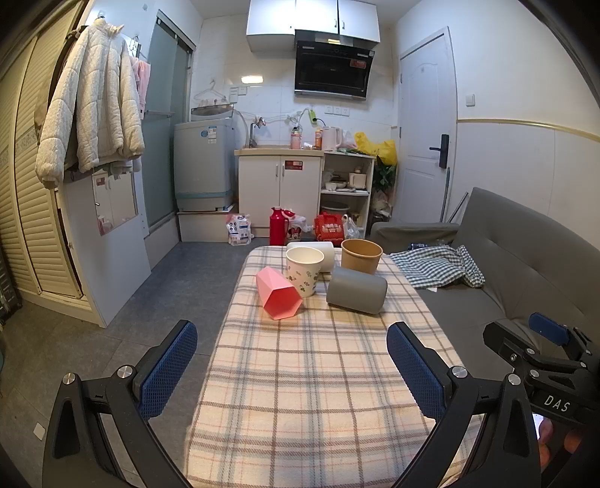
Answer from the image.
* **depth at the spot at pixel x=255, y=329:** 37 centimetres
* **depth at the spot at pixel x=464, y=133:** 100 centimetres
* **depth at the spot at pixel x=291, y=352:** 32 centimetres
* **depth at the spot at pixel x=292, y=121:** 203 centimetres
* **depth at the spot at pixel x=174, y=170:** 173 centimetres
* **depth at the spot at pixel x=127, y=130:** 72 centimetres
